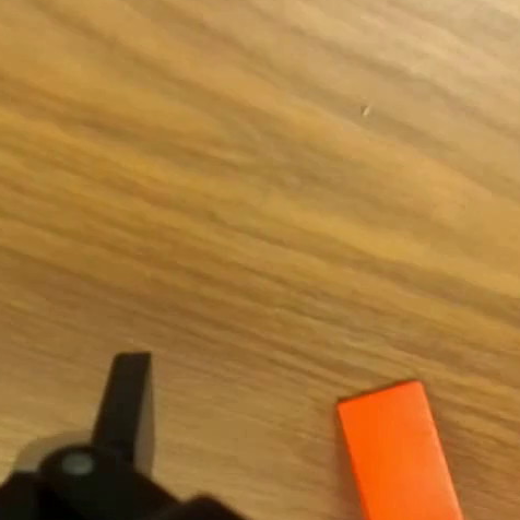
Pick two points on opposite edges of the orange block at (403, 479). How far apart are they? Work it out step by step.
True size ≈ 3.3 cm
Opposite edges: (357, 493), (448, 466)
Size in pixels = sqrt((448 - 357)^2 + (493 - 466)^2) = 95 px
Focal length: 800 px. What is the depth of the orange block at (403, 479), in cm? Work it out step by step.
Depth = focal length * true size / size in pixels = 800 * 3.3 / 95 = 27.8 cm
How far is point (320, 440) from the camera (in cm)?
28.1
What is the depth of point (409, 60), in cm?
24.3
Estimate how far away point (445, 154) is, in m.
0.25
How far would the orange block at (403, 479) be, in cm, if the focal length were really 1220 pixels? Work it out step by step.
Depth = focal length * true size / size in pixels = 1220 * 3.3 / 95 = 42.4 cm
